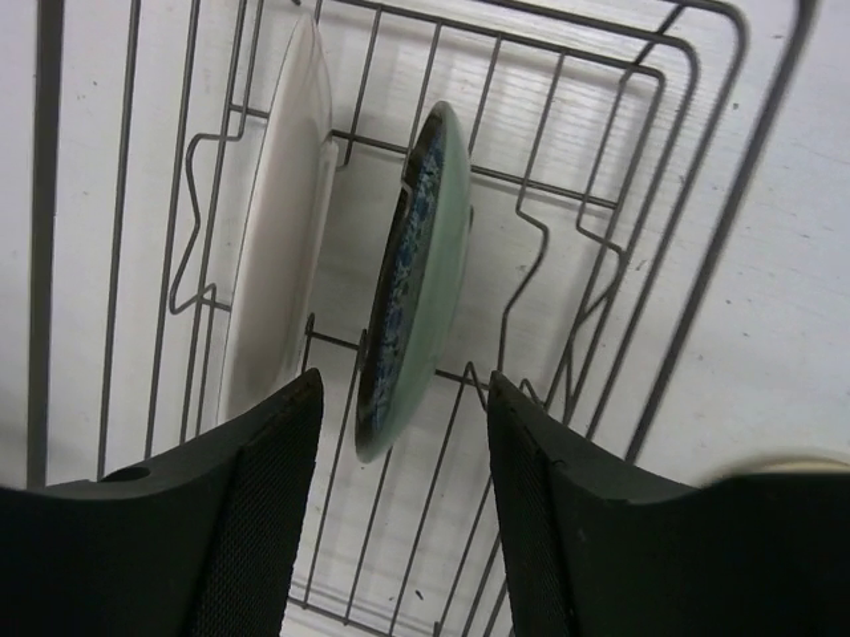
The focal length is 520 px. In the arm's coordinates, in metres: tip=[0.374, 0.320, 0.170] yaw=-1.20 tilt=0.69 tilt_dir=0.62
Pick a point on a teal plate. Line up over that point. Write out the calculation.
Teal plate: at (420, 278)
Going straight down, the gripper lands at: (425, 355)
Gap right in the picture ≈ 0.000 m
Gap up in the picture ≈ 0.028 m
Picture right, in the arm's axes = (cos(yaw), sin(yaw)) = (cos(-1.20), sin(-1.20)) = (0.362, -0.932)
Picture up, in the arm's axes = (-sin(yaw), cos(yaw)) = (0.932, 0.362)
Move = gap right × picture right + gap up × picture up = 0.000 × (0.362, -0.932) + 0.028 × (0.932, 0.362) = (0.026, 0.010) m
Goal = tip + move = (0.374, 0.320) + (0.026, 0.010) = (0.400, 0.330) m
Length of the move = √(0.026² + 0.010²) = 0.028 m
Lined up before moving (within 0.02 m)? 0.028 ≥ 0.02, so no
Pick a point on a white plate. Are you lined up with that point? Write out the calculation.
White plate: at (284, 224)
Going straight down, the gripper lands at: (425, 355)
Gap right in the picture ≈ -0.043 m
Gap up in the picture ≈ 0.045 m
Picture right, in the arm's axes = (cos(yaw), sin(yaw)) = (cos(-1.20), sin(-1.20)) = (0.362, -0.932)
Picture up, in the arm's axes = (-sin(yaw), cos(yaw)) = (0.932, 0.362)
Move = gap right × picture right + gap up × picture up = -0.043 × (0.362, -0.932) + 0.045 × (0.932, 0.362) = (0.026, 0.056) m
Goal = tip + move = (0.374, 0.320) + (0.026, 0.056) = (0.400, 0.376) m
Length of the move = √(0.026² + 0.056²) = 0.062 m
Lined up (within 0.02 m)? 0.062 ≥ 0.02, so no
